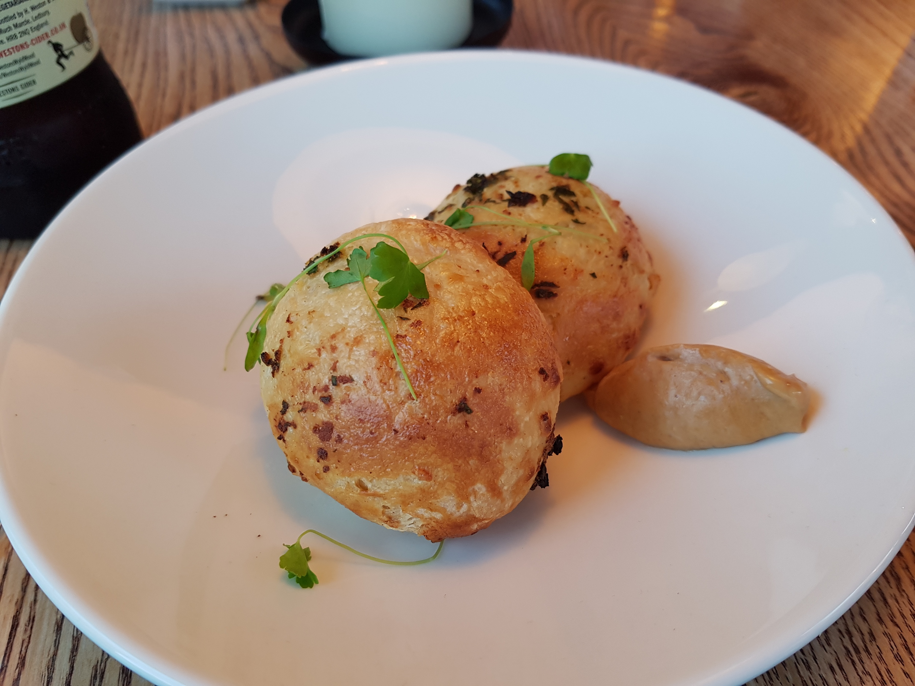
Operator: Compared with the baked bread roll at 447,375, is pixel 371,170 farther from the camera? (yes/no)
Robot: Yes.
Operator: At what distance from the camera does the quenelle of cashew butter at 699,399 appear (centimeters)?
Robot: It's about 24.7 centimeters away.
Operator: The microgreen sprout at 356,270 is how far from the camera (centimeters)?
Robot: Roughly 22.2 centimeters.
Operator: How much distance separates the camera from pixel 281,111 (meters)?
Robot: Estimated at 0.326 meters.
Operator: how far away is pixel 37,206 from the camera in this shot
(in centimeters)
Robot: 33.0 centimeters from the camera.
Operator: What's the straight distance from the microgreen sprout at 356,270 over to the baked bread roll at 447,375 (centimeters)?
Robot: approx 3.6 centimeters
